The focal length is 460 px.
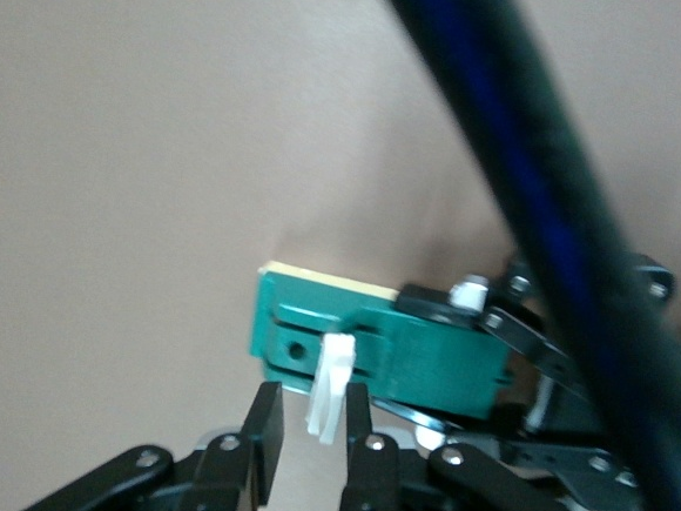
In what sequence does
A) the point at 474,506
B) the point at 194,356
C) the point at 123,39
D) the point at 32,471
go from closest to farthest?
the point at 474,506, the point at 123,39, the point at 194,356, the point at 32,471

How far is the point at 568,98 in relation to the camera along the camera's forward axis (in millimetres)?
191

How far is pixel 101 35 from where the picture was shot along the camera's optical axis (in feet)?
0.727

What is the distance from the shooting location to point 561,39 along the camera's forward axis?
0.187 metres

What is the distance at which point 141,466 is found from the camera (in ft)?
0.355

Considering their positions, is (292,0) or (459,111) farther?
(292,0)

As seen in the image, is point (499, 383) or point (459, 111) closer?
point (459, 111)

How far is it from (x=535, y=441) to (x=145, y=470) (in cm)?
15.0

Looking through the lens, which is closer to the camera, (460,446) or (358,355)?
(460,446)

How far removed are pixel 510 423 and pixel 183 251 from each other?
0.593ft

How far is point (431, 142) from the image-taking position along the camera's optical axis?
20.6 centimetres

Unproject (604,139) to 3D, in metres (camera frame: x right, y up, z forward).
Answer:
(0.113, 0.050, 0.193)

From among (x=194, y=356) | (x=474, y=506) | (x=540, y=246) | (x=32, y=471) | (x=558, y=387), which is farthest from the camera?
(x=32, y=471)

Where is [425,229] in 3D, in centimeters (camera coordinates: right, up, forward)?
(4.1, 1.2, 21.7)

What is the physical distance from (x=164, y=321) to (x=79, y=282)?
0.056m

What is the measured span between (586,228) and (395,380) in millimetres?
100

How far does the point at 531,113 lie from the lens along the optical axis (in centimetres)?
16.2

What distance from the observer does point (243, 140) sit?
0.728 ft

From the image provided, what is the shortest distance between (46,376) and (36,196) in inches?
4.43

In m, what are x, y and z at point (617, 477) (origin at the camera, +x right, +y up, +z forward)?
(0.104, -0.083, 0.170)

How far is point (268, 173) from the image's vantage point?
0.224 meters

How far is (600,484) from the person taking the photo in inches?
6.87

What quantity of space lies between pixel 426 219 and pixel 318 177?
0.055m
